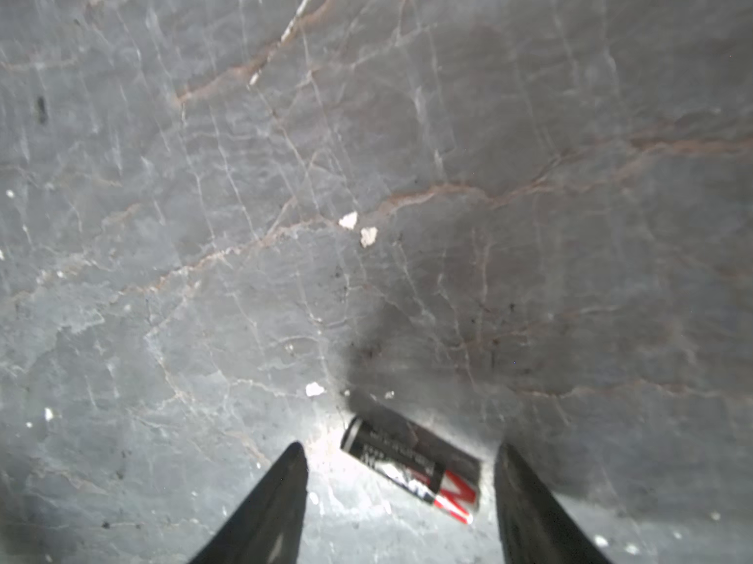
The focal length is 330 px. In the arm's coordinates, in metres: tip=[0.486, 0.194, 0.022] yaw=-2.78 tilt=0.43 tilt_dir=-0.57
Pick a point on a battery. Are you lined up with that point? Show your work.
Battery: at (397, 462)
Where the gripper would land: (402, 449)
Offset right in the image ≈ -0.001 m
Offset up in the image ≈ -0.003 m
Image right, in the arm's axes = (cos(yaw), sin(yaw)) = (cos(-2.78), sin(-2.78)) = (-0.935, -0.354)
Image up, in the arm's axes = (-sin(yaw), cos(yaw)) = (0.354, -0.935)
Move = offset right × image right + offset up × image up = -0.001 × (-0.935, -0.354) + (-0.003) × (0.354, -0.935) = (0.000, 0.003) m
New position = tip + move = (0.486, 0.194) + (0.000, 0.003) = (0.486, 0.197) m
Distance to move = √(0.000² + 0.003²) = 0.003 m
Lined up (within 0.02 m)? 0.003 < 0.02, so yes
